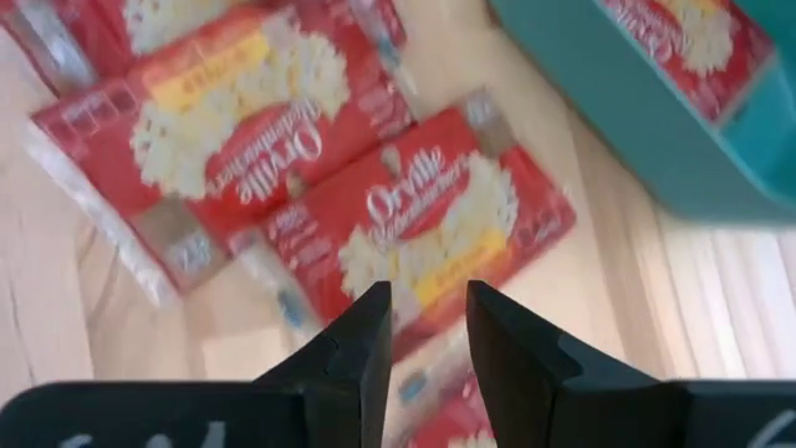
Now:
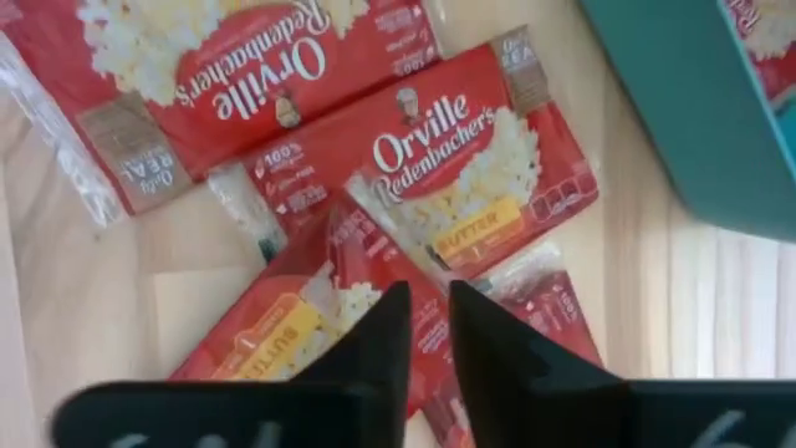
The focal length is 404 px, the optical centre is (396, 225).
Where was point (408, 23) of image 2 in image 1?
[385, 100]
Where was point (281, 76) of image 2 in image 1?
[287, 160]
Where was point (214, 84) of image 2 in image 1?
[235, 176]
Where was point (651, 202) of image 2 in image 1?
[635, 214]
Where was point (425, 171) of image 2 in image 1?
[415, 216]
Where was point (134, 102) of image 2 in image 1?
[175, 202]
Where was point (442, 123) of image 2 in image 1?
[423, 175]
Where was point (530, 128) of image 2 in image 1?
[502, 169]
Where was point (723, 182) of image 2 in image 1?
[691, 185]
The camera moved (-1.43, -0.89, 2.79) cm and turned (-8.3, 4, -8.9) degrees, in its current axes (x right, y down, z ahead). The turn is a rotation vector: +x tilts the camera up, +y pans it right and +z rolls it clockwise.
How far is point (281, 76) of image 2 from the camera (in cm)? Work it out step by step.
Same point in image 1: (287, 160)
Lens distortion: small
Without the rotation = (287, 160) rotated by (8.3, -4, 8.9) degrees = (268, 77)
Disparity in x = 268 − 281 = -13 px
Pixels from centre = 268 − 396 = -128 px
Depth = (focal length × move right − pixels from centre × move ahead) ÷ disparity = (404 × (-1.43) − (-128) × 2.79) ÷ (-13) = (-577.72 − (-357.12)) ÷ (-13) = -220.6 ÷ (-13) = 17.0 cm
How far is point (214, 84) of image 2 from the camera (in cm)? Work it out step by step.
Same point in image 1: (235, 176)
Lens distortion: small
Without the rotation = (235, 176) rotated by (8.3, -4, 8.9) degrees = (210, 84)
Disparity in x = 210 − 214 = -4 px, too small to triangulate
Depth ≈ 16.3 cm
